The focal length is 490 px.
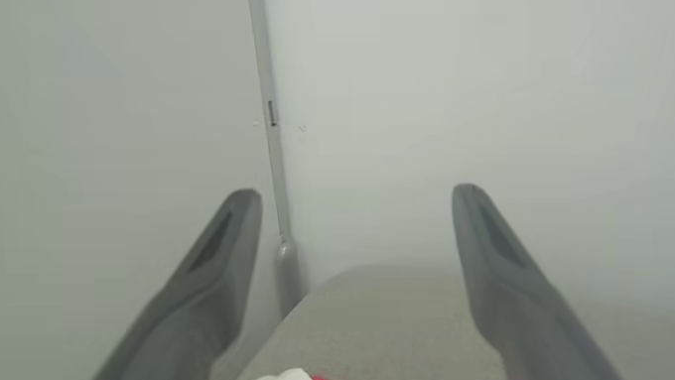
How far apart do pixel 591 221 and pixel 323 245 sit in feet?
1.277

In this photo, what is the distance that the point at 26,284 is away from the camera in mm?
415

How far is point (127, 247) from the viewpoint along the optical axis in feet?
1.648

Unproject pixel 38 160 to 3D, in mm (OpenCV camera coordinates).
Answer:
(-241, -24, 409)

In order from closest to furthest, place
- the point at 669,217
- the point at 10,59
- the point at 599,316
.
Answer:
the point at 10,59 → the point at 599,316 → the point at 669,217

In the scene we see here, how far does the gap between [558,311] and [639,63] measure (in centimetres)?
51.9

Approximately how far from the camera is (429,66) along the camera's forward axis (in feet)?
1.913

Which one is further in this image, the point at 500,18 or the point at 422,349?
the point at 500,18

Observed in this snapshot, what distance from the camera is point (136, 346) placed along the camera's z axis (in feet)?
0.231

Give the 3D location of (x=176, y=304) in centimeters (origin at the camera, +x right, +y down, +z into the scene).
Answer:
(-2.4, 1.7, 7.7)

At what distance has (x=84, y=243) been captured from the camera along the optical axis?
18.08 inches

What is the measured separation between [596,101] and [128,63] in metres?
0.486

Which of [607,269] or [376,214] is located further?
[376,214]

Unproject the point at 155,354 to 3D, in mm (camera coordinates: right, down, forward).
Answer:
(-25, 22, 69)

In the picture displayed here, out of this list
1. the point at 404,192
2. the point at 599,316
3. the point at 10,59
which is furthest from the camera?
the point at 404,192

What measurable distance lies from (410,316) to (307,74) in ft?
1.184

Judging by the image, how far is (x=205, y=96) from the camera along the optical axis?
0.572 m

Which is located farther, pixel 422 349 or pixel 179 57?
pixel 179 57

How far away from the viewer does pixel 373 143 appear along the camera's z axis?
0.660m

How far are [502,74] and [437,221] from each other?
219mm

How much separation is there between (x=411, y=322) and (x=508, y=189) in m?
0.237

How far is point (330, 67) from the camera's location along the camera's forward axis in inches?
25.46

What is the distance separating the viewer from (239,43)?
613 mm
